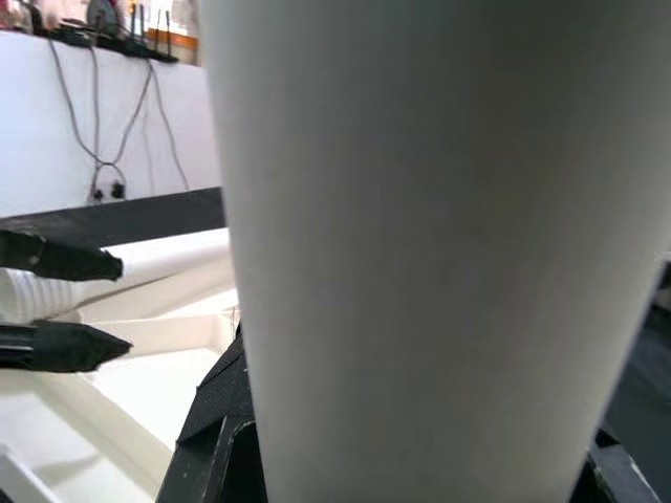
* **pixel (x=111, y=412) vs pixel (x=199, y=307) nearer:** Pixel (x=111, y=412)
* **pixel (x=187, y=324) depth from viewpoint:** 339 millimetres
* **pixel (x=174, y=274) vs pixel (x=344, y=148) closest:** Pixel (x=344, y=148)
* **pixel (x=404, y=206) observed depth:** 43 millimetres
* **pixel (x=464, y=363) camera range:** 48 millimetres
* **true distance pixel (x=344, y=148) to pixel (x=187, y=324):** 328 millimetres
